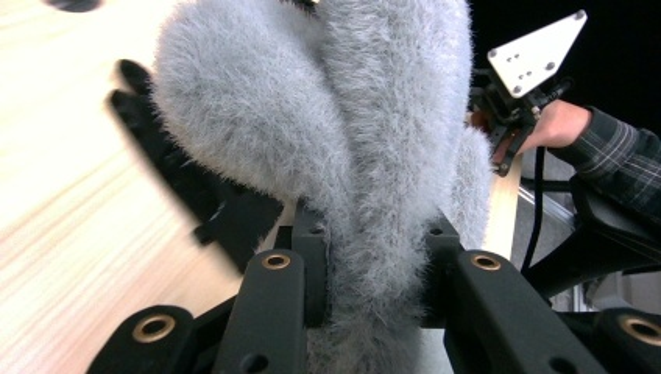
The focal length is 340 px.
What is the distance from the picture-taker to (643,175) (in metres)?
0.387

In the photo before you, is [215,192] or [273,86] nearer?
[273,86]

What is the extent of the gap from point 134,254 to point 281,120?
205 mm

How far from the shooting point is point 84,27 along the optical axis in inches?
12.27

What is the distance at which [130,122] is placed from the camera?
0.899 ft

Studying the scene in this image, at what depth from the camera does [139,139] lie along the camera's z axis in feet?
0.884

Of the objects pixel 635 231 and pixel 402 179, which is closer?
pixel 402 179

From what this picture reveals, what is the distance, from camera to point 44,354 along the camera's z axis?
0.644 feet

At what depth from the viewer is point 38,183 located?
9.32 inches

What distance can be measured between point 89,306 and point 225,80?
20.5cm

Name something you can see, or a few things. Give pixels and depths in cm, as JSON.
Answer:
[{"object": "fuzzy grey mitten", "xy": [343, 133], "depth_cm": 8.9}]

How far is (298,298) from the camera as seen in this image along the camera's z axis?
6.0 centimetres

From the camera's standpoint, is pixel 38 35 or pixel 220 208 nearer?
pixel 220 208

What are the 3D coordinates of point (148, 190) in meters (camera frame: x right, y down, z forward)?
(-0.141, 0.004, 0.262)

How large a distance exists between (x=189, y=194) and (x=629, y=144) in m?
0.474

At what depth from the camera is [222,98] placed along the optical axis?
92 millimetres

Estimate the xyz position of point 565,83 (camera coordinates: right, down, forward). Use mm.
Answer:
(225, -98, 319)

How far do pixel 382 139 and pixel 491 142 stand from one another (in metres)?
0.313
